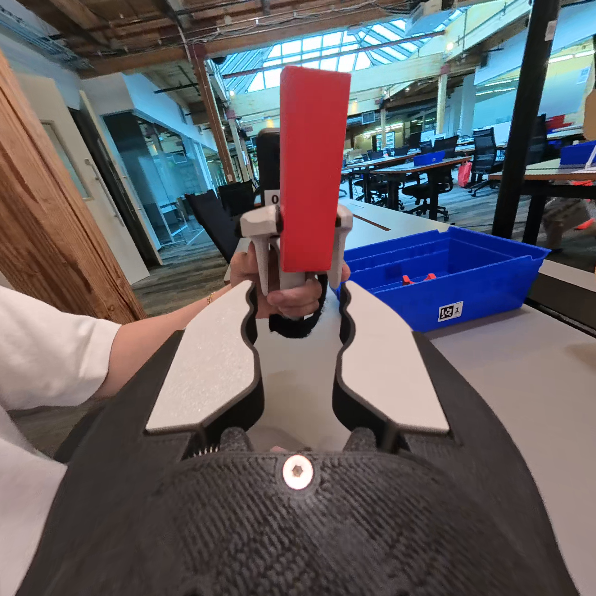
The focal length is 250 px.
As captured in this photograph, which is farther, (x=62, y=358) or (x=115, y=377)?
(x=115, y=377)

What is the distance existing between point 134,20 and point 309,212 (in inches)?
216.17

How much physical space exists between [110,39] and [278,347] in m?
5.572

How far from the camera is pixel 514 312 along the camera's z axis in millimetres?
420

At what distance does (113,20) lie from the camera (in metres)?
3.403

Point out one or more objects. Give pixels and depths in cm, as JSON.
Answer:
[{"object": "blue plastic bin", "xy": [477, 290], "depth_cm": 38.5}, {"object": "black-and-white square tag", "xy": [450, 311], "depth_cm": 40.1}]

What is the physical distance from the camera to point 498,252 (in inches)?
17.83

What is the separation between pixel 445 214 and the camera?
11.741ft

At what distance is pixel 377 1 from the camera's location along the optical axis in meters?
3.979

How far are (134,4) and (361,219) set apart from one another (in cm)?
471.2

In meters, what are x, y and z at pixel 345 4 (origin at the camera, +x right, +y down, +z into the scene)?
(0.745, -4.595, 3.911)

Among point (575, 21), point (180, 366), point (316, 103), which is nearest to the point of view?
point (180, 366)

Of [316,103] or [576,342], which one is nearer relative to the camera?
[316,103]

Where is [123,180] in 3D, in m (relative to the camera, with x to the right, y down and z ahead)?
(-2.575, -1.736, 3.695)

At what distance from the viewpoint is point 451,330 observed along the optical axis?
1.343ft

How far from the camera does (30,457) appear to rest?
25.9cm

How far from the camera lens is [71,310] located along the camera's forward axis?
2.204 feet

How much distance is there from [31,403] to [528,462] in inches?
21.65
